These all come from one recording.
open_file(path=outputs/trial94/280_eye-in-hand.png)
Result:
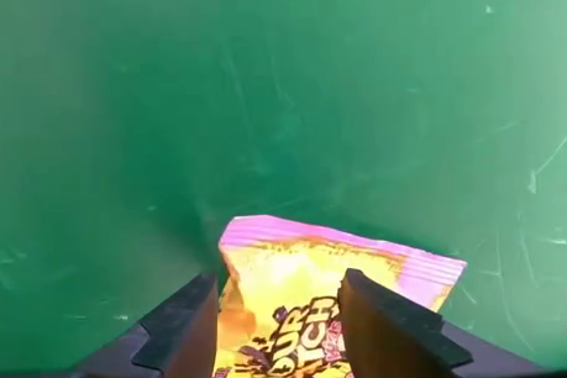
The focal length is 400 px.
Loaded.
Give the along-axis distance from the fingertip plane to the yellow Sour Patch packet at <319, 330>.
0.9 centimetres
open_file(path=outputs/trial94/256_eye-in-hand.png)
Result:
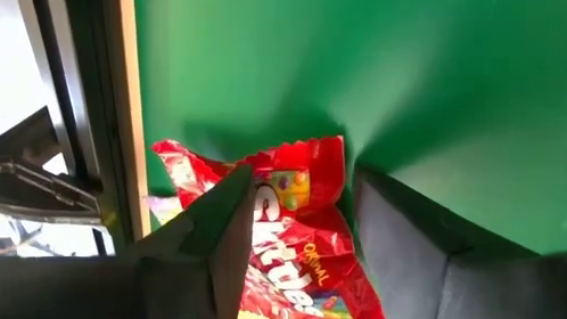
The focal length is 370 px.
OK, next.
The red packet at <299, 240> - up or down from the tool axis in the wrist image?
Down
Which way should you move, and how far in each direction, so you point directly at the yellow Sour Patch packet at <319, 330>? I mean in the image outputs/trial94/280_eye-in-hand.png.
1.2 centimetres to the right, 2.0 centimetres down
